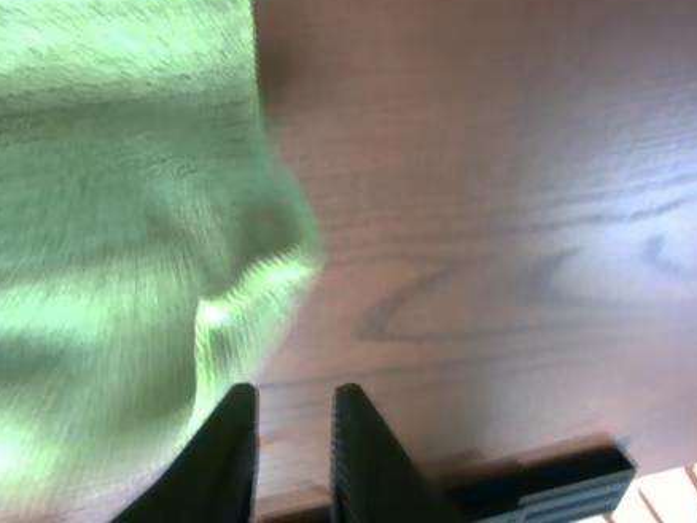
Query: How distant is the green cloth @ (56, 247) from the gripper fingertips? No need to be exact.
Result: 15 cm
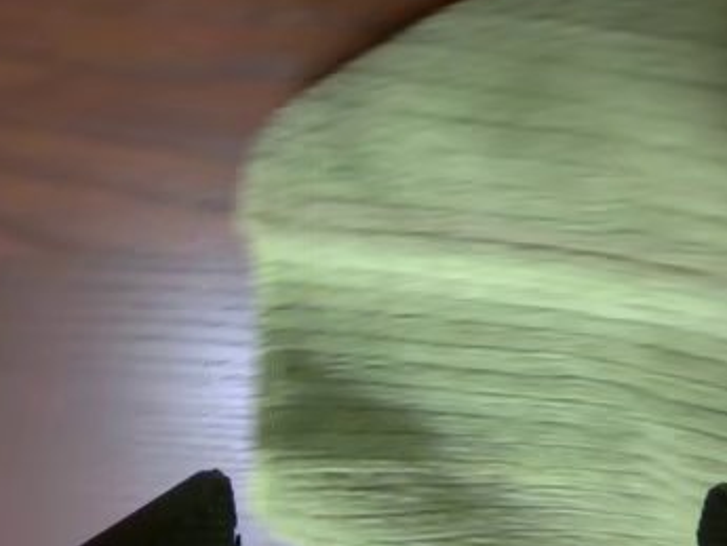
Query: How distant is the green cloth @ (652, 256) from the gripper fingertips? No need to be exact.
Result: 12 cm
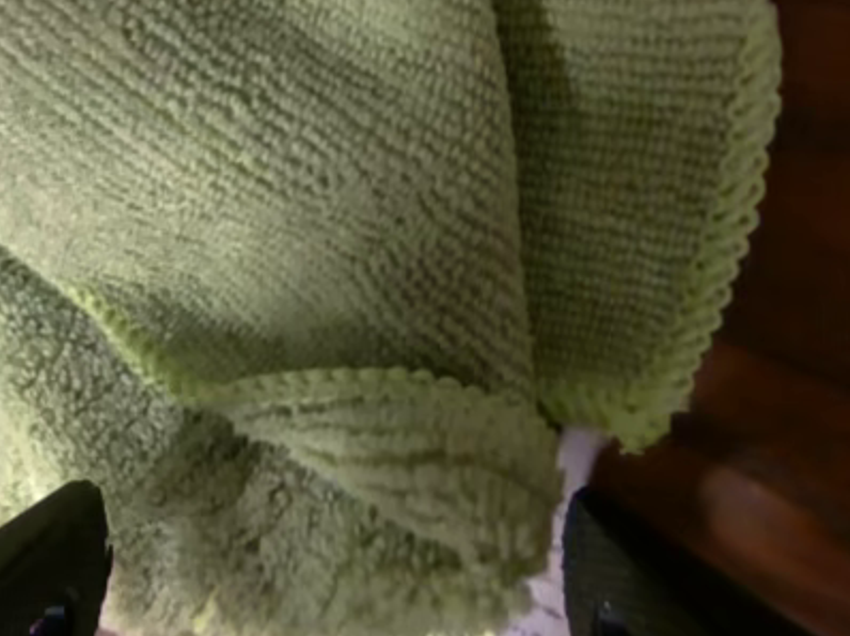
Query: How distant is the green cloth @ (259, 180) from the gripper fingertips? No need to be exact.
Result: 5 cm
